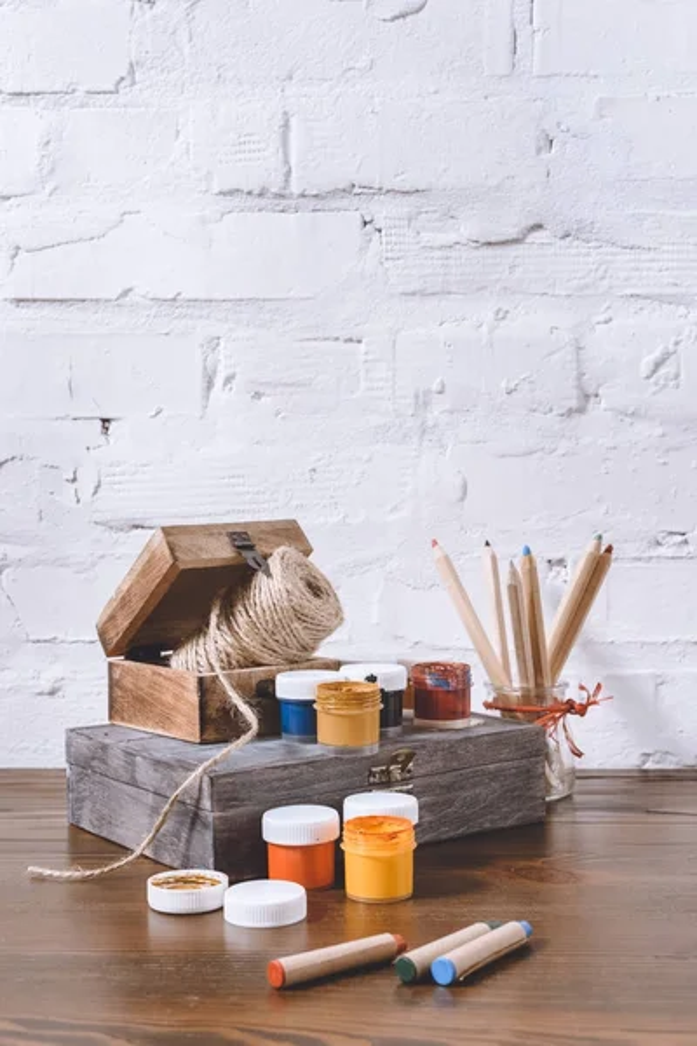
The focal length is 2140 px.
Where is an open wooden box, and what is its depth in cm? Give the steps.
Pixel: (175, 618)
Edges: (162, 733), (213, 523)
Span in pixels = √((213 − 162)² + (733 − 523)²) = 216 px
Real span ≈ 12.2 cm
Depth = focal length × real span ÷ span in pixels = 2140 × 12.2 ÷ 216 = 120.9 cm
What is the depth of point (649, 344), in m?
1.390
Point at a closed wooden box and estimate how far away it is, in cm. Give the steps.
Pixel: (291, 776)
Edges: (68, 797), (542, 776)
Span in pixels = √((542 − 68)² + (797 − 776)²) = 474 px
Real span ≈ 26.1 cm
Depth = focal length × real span ÷ span in pixels = 2140 × 26.1 ÷ 474 = 117.8 cm
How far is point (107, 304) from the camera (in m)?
1.393
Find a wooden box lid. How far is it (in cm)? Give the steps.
Pixel: (183, 581)
Edges: (100, 637), (295, 520)
Span in pixels = √((295 − 100)² + (637 − 520)²) = 227 px
Real span ≈ 13.0 cm
Depth = focal length × real span ÷ span in pixels = 2140 × 13.0 ÷ 227 = 122.6 cm
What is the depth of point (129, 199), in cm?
139.5
